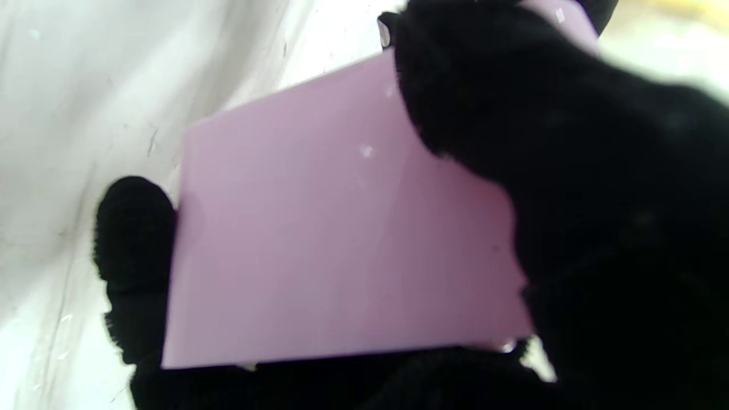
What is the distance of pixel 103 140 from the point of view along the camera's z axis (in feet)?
0.537

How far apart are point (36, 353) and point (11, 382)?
18 mm

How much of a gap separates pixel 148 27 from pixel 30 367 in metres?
0.210

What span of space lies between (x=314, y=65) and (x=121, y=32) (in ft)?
0.649

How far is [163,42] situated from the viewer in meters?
0.170

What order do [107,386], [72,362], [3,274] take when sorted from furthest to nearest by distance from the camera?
[107,386], [72,362], [3,274]

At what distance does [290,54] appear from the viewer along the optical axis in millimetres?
282

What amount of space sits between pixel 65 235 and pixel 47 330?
0.213ft

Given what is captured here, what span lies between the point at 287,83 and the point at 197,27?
0.387ft

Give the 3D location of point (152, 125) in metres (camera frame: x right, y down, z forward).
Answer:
(-0.127, -0.049, 0.187)

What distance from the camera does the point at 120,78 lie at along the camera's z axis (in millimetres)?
158

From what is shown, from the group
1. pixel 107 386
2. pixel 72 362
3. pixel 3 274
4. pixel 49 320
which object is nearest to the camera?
pixel 3 274

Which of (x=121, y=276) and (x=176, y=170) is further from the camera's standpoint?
(x=176, y=170)

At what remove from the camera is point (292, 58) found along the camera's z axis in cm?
28.6

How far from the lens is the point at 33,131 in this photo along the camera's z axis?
0.134 metres

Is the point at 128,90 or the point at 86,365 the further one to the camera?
the point at 86,365

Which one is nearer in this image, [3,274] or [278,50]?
[3,274]

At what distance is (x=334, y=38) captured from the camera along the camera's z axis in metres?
0.339

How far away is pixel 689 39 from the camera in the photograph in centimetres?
72.6

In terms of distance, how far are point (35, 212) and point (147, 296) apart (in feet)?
0.369

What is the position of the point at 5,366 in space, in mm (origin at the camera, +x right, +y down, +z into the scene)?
(-199, 89, 168)

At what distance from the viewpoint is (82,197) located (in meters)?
0.167

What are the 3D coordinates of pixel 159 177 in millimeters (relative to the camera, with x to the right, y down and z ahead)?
(-137, -19, 208)
